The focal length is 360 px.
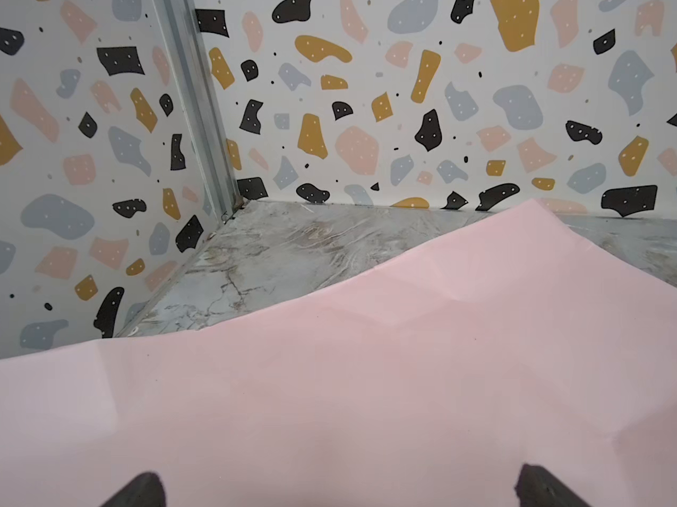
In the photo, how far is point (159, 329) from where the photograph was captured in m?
0.31

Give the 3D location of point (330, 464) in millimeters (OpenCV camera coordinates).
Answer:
(-5, 118, 201)

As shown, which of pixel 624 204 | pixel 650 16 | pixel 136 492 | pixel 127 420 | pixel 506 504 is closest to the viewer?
pixel 136 492

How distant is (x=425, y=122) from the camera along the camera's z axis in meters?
0.45

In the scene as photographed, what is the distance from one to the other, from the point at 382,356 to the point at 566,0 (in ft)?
1.22

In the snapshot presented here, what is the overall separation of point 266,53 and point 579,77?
1.149 ft

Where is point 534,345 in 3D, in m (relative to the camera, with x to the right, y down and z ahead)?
(0.149, 0.066, 0.263)

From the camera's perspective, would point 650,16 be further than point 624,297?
Yes

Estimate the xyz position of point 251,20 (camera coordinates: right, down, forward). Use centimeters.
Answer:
(-10.1, -24.9, 44.2)

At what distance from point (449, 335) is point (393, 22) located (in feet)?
1.06

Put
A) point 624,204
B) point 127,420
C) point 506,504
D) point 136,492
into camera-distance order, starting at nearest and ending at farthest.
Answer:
point 136,492 → point 506,504 → point 127,420 → point 624,204

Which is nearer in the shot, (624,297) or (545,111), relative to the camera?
(624,297)

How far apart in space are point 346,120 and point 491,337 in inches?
12.40

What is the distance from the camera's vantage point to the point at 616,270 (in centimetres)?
33.1

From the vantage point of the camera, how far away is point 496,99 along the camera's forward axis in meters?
0.42

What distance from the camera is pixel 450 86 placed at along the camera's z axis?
42.8cm

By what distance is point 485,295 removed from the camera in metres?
0.32

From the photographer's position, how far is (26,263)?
0.30 metres

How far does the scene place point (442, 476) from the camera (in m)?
0.19

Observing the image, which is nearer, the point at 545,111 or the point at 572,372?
the point at 572,372

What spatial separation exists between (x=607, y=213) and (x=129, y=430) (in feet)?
1.80

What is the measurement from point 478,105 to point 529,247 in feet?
0.56

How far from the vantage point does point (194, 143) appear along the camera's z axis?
0.50 meters
